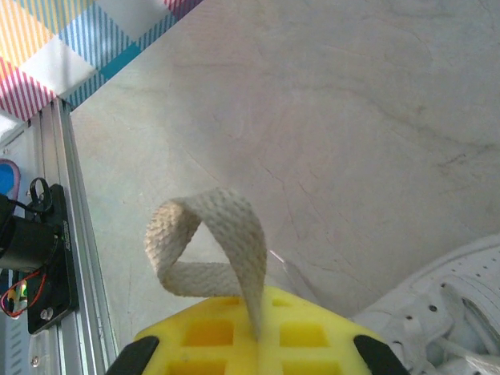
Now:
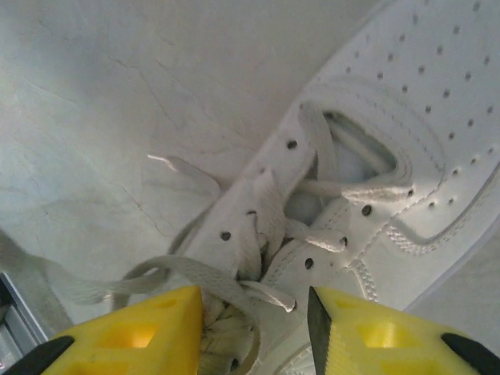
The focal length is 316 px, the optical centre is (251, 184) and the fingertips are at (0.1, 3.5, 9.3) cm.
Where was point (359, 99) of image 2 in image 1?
[486, 299]
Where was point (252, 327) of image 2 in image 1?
out of view
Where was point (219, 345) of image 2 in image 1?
out of view
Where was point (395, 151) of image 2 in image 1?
out of view
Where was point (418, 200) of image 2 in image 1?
out of view
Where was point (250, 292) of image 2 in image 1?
out of view
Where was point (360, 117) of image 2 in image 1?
[486, 311]
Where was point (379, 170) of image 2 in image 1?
[492, 351]
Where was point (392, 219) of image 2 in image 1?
out of view
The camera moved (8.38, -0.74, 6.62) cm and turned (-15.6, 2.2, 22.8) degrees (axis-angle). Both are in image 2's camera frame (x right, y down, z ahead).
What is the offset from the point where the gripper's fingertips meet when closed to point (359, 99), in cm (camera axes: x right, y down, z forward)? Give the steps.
Match in image 1: (486, 299)
Lens distortion: small
Without the rotation = (486, 299) rotated by (15.6, -2.2, -22.8) degrees = (472, 118)
Shift in x = 472 − 359 = 113 px
Pixels from centre = 472 − 251 = 221 px
Depth = (focal length × move right − pixels from centre × move ahead) / shift = (316 × 8.38 − 221 × 6.62) / 113 = (2648.08 − 1463.02) / 113 = 1185.06 / 113 = 10.5 cm
Right of the camera = (x − centre x) × depth / focal length = (359 − 251) × 10.5 / 316 = 3.6 cm
Down from the camera = (y − centre y) × depth / focal length = (99 − 184) × 10.5 / 316 = -2.8 cm
From the fingertips = (right, down, depth) − fingertips = (3.6, -2.8, 10.5) − (0.1, 3.5, 9.3) = (3.5, -6.3, 1.2) cm
Would closing now pinch that exact spot? no
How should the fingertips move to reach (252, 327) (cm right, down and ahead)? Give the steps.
Match in image 1: out of view, so can't triangulate
Estimated depth ≈ 9.7 cm
Right of the camera = (x − centre x) × depth / focal length = (252 − 251) × 9.7 / 316 = 0.0 cm
Down from the camera = (y − centre y) × depth / focal length = (327 − 184) × 9.7 / 316 = 4.4 cm
From the fingertips = (right, down, depth) − fingertips = (0.0, 4.4, 9.7) − (0.1, 3.5, 9.3) = (-0.1, 0.9, 0.4) cm
Would closing now pinch that exact spot? yes
